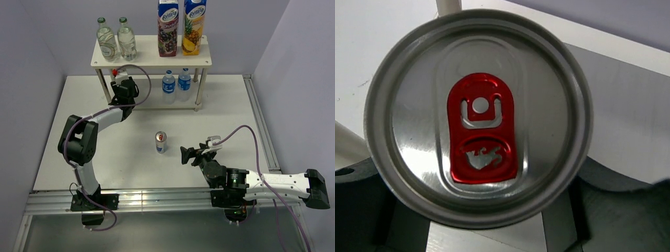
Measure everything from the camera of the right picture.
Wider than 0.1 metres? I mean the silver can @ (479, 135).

no

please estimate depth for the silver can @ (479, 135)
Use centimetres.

7.3

